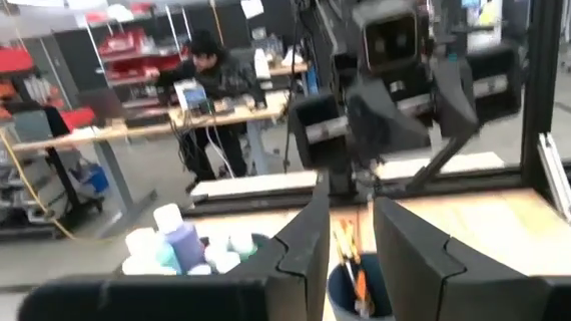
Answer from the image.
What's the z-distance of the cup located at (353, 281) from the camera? 30.7 centimetres from the camera.
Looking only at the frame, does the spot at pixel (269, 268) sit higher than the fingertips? No.
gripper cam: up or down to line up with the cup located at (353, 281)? Head down to aim at the cup located at (353, 281).
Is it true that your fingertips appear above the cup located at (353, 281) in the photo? Yes.
